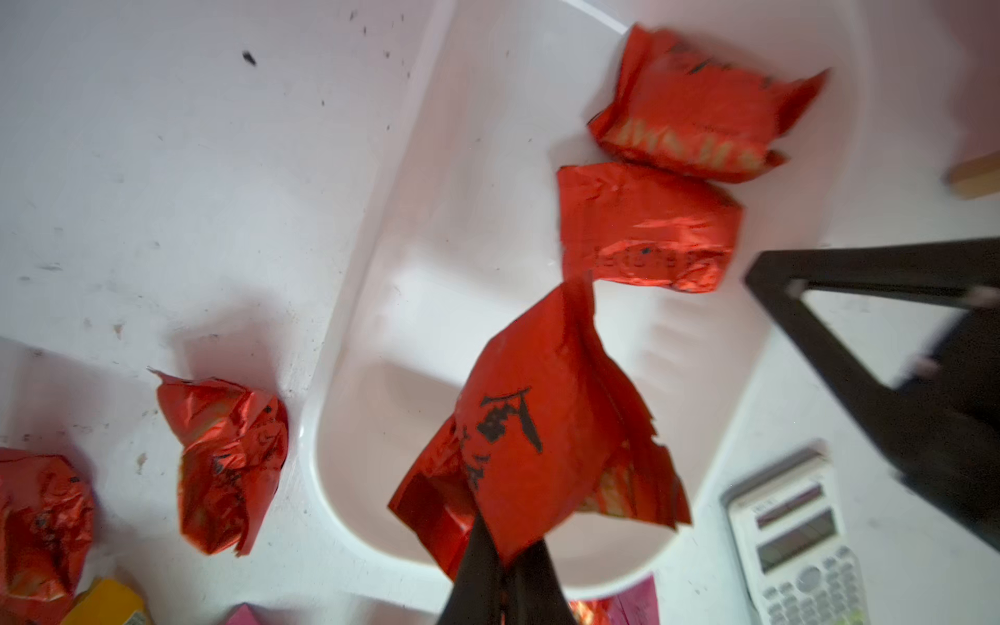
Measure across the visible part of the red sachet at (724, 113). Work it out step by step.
Actual size ~ 7.9 cm
Edge pixels: (617, 87), (789, 130)
Size in the image = sqrt((789 - 617)**2 + (130 - 87)**2) = 177 px
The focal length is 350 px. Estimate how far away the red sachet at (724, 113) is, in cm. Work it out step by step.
Depth = focal length * actual size / size in the image = 350 * 7.9 / 177 = 15.6 cm
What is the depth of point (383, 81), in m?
0.162
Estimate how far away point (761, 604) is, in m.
0.233
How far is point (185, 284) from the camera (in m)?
0.162
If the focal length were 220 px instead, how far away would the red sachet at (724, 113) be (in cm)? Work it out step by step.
Depth = focal length * actual size / size in the image = 220 * 7.9 / 177 = 9.8 cm
